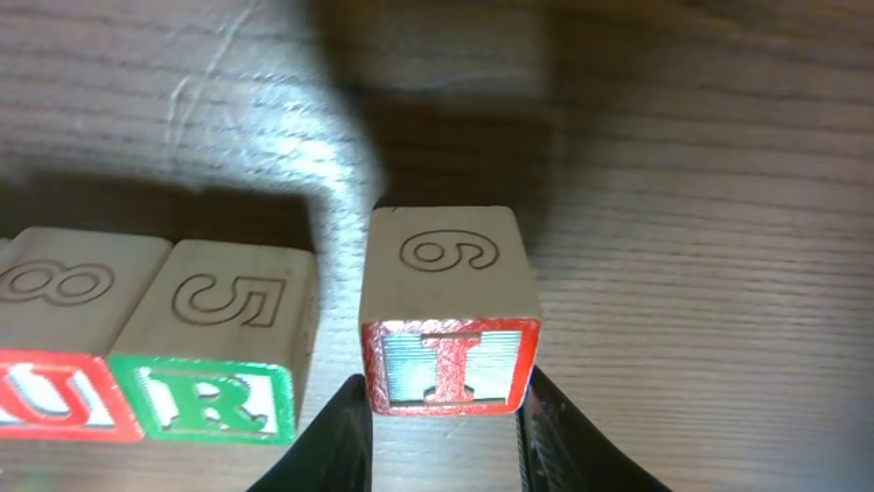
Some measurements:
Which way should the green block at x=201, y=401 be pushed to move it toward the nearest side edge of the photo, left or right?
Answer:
Left.
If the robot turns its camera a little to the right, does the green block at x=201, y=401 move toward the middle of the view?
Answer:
No.
